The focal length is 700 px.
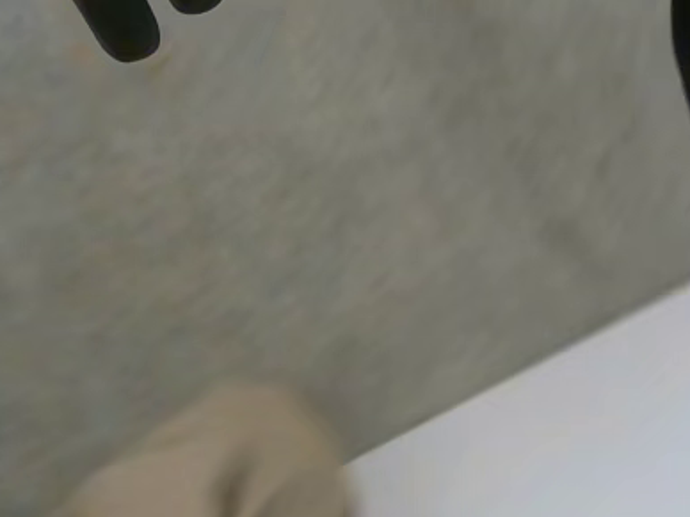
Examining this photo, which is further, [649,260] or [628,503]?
[649,260]

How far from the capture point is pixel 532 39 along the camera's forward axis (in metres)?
0.631

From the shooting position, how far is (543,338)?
0.674 metres

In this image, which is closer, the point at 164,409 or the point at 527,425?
the point at 527,425

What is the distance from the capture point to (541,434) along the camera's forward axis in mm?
521

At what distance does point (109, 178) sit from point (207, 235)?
0.096 metres

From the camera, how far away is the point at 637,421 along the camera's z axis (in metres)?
0.467

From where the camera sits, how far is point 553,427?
0.519m

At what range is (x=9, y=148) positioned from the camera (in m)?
0.610

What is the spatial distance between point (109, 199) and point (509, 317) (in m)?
0.383

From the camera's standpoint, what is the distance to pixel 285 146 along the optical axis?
2.061 feet

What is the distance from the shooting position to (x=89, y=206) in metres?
0.623

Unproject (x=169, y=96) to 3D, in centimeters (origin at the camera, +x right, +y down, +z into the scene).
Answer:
(-15.1, -14.2, 61.3)

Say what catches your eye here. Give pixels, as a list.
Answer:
- beige cloth (168, 512)

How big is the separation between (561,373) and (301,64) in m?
0.353

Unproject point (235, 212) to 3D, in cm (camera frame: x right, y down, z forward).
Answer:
(-9.7, -4.2, 63.4)

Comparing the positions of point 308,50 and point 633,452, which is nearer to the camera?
point 633,452

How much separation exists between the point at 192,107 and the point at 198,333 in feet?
0.663
